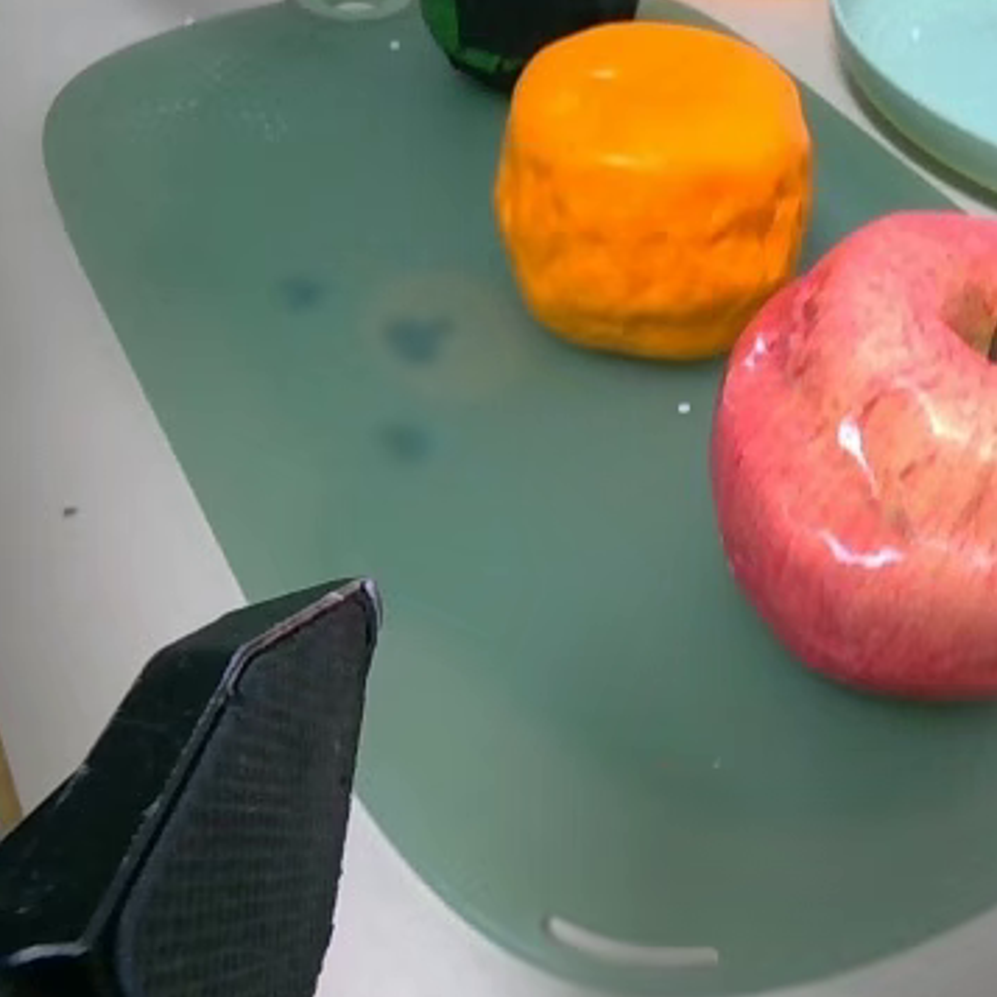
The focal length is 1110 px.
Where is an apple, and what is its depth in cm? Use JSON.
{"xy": [956, 425], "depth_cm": 15.8}
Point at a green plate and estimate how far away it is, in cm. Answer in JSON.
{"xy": [663, 811], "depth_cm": 18.3}
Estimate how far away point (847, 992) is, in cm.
16.9
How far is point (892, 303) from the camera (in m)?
0.167
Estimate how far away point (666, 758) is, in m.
0.189
